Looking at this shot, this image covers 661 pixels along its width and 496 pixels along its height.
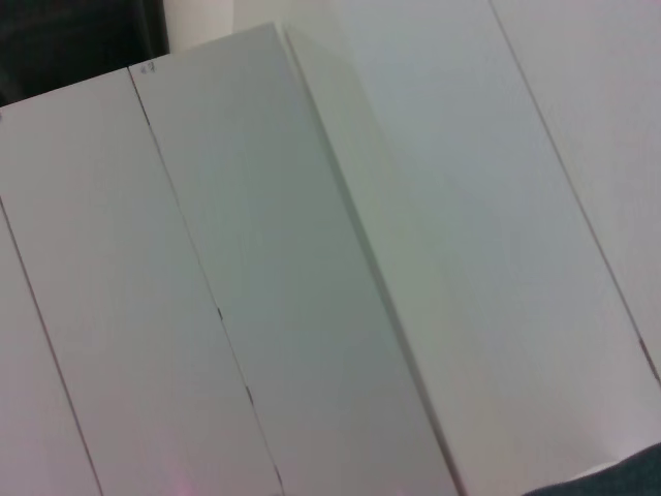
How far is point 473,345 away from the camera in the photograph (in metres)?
1.014

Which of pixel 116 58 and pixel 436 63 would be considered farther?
pixel 116 58

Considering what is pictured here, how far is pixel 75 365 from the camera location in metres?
1.386

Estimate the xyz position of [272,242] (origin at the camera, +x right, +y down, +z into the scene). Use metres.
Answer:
(-0.155, -0.019, 1.471)

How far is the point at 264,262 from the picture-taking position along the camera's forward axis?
57.57 inches

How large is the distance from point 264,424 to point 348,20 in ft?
2.824

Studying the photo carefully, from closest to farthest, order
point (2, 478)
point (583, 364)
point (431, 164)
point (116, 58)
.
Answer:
point (583, 364) < point (431, 164) < point (2, 478) < point (116, 58)

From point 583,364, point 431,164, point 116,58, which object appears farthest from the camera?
point 116,58

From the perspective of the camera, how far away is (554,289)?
0.747m

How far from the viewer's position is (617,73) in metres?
0.537

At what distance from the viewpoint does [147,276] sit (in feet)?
4.715

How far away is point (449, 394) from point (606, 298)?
0.586 m

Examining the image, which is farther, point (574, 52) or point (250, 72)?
point (250, 72)

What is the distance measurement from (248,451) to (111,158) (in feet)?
2.448

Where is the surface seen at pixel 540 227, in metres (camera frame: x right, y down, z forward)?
(0.236, -0.026, 0.729)

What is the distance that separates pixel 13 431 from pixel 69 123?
70.4 cm

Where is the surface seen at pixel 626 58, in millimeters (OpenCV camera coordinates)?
(238, -159, 521)

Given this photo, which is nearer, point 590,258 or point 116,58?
point 590,258

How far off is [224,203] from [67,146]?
15.30 inches

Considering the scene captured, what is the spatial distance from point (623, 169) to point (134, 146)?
1196 millimetres

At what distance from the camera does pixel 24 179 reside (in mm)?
1456

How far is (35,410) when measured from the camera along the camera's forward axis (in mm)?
1356

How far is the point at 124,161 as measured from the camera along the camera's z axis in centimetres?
148.6
